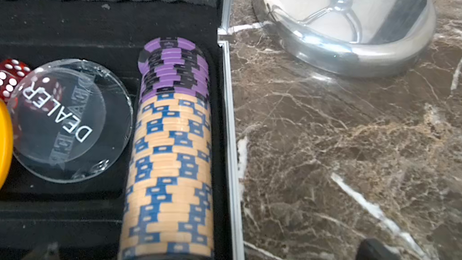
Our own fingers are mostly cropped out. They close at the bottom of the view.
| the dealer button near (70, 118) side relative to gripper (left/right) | Left. |
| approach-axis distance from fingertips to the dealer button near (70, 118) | 0.079 m. |
